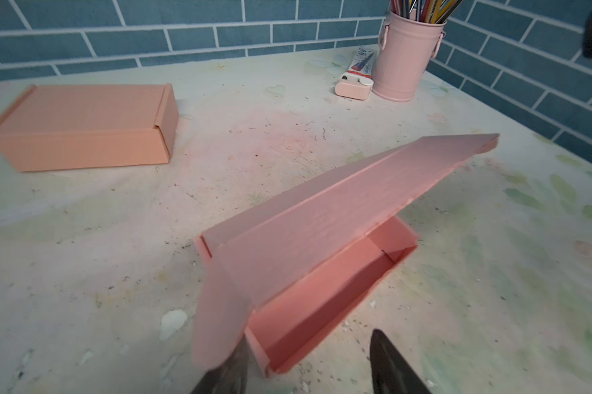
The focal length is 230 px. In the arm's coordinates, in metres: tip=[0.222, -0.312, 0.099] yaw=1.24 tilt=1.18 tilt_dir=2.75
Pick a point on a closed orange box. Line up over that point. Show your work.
Closed orange box: pixel (83, 127)
Where the gripper would land: (286, 375)
Gap right in the image ≈ -0.227 m
Gap up in the image ≈ 0.201 m
Image right, in the arm's axes = (cos(yaw), sin(yaw)) = (cos(1.24), sin(1.24)) = (0.325, 0.946)
Image up, in the arm's axes = (-sin(yaw), cos(yaw)) = (-0.946, 0.325)
Move = gap right · image right + gap up · image up = -0.227 · (0.325, 0.946) + 0.201 · (-0.946, 0.325) = (-0.264, -0.149) m
Goal = tip + move = (0.222, -0.312) + (-0.264, -0.149) = (-0.042, -0.461) m
Length of the move = √((-0.264)² + (-0.149)²) = 0.303 m
Lined up before moving (within 0.02 m)? 0.303 ≥ 0.02, so no
